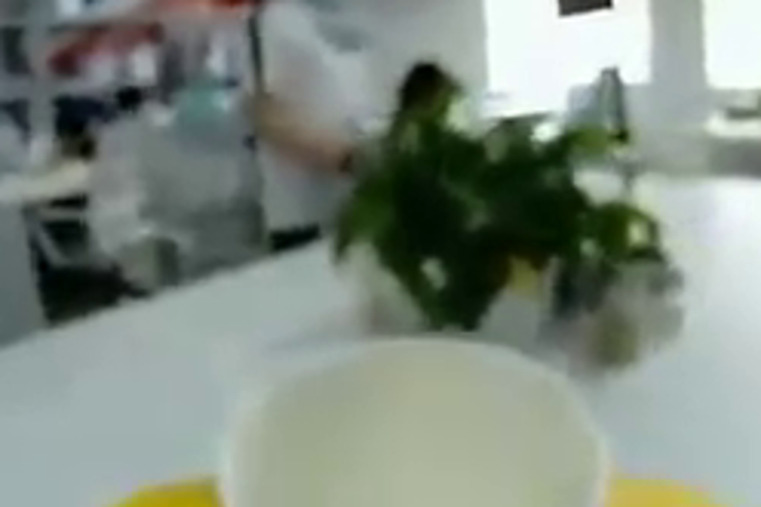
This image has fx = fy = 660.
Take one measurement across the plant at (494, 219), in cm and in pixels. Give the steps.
Real span ≈ 37.1 cm
Edge pixels: (339, 219), (652, 219)
Span in pixels = 652 - 339 = 313 px
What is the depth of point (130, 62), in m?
5.088
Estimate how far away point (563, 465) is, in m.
0.093
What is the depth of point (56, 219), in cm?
244.7
